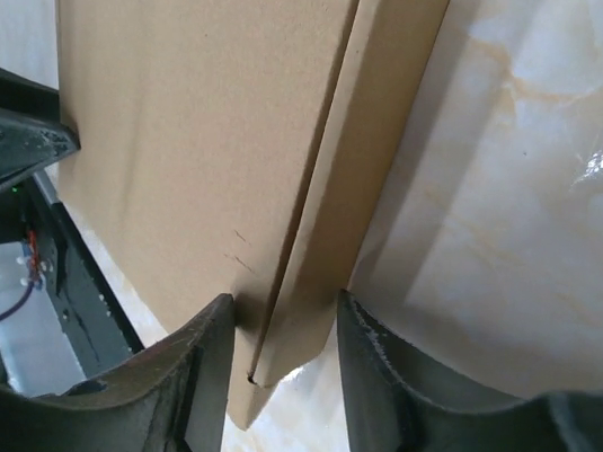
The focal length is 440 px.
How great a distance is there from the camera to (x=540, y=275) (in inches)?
4.19

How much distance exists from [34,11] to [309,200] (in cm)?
36.9

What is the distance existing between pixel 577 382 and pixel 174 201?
13.9 centimetres

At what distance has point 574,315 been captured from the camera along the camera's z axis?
0.102 meters

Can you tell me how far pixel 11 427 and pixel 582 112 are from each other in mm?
111

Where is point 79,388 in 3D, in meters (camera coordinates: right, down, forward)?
(-0.038, 0.027, 0.073)

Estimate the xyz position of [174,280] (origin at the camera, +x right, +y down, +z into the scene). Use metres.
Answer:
(-0.052, 0.022, 0.177)

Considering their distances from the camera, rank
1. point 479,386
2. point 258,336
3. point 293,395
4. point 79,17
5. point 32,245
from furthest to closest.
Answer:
point 32,245 > point 79,17 > point 293,395 > point 258,336 > point 479,386

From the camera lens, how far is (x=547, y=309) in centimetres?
10.6

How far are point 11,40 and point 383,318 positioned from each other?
470 millimetres

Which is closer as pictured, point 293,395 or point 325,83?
point 325,83

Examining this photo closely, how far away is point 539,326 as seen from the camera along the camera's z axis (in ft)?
0.354

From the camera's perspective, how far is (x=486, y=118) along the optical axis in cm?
11.0

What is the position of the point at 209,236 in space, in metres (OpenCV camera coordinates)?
(-0.032, 0.004, 0.151)

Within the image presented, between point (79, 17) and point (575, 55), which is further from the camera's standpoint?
point (79, 17)

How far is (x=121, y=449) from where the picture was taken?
5.0 cm

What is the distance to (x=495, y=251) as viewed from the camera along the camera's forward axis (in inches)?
4.47

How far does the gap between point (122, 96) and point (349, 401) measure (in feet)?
0.509

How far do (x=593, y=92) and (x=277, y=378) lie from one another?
11.5 cm

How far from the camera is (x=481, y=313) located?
119 mm

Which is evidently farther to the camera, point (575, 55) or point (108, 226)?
point (108, 226)

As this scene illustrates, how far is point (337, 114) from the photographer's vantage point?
0.345 feet

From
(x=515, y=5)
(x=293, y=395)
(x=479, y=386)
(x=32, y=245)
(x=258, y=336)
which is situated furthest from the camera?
(x=32, y=245)
